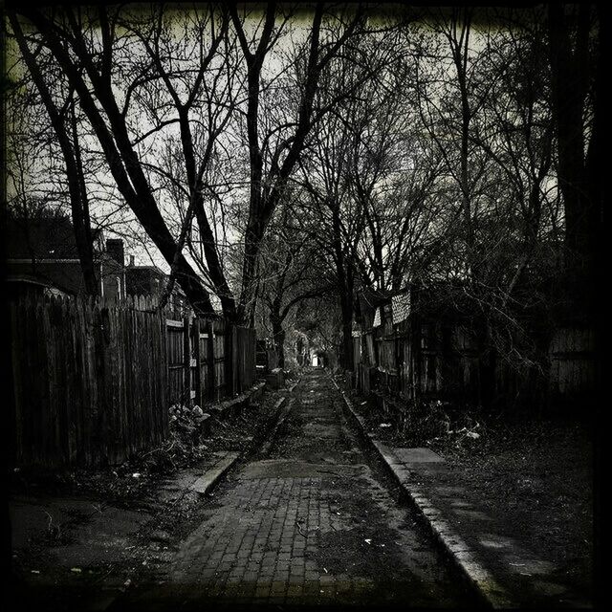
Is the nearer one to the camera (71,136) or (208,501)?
(208,501)

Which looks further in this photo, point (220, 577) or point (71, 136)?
point (71, 136)

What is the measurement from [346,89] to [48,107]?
7030mm

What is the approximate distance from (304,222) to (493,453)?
13648 mm

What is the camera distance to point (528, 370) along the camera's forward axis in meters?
9.33

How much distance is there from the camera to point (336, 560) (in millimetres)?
4418

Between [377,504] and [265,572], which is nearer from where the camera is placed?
[265,572]

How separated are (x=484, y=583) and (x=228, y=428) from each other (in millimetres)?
8222

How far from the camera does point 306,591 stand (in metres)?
3.80

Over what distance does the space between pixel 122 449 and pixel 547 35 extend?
8527 millimetres

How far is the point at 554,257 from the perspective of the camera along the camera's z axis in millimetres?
8828

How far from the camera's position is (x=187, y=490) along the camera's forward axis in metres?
6.38

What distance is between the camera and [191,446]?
8.48m

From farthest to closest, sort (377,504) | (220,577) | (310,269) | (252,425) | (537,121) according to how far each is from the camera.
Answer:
1. (310,269)
2. (252,425)
3. (537,121)
4. (377,504)
5. (220,577)

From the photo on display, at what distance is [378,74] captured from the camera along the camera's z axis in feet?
36.9

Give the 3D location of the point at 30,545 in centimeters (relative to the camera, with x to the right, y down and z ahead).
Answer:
(-218, 189, 419)

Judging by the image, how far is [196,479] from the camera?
6902mm

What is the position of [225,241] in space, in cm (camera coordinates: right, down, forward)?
(-219, -175, 1438)

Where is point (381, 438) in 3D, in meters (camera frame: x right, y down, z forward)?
(1.46, 2.58, 10.30)

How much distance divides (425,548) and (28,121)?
28.7 feet

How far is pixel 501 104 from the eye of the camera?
31.0ft

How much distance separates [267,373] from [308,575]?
73.6 ft

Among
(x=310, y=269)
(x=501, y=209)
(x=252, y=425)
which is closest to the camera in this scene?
(x=501, y=209)
